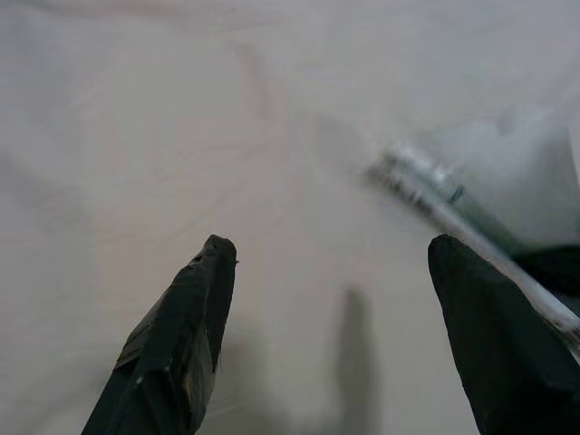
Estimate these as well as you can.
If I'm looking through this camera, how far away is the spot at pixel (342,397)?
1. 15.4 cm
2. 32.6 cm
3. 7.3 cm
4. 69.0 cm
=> 1. 15.4 cm
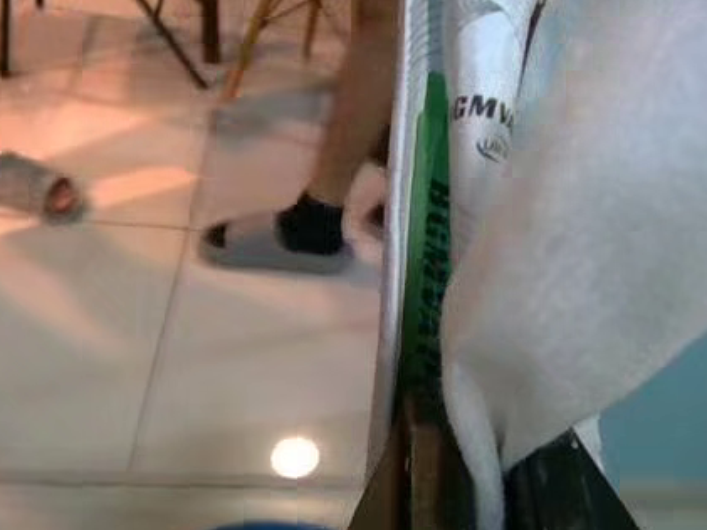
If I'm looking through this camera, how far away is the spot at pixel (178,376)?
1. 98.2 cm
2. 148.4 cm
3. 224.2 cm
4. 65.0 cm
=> 1. 98.2 cm
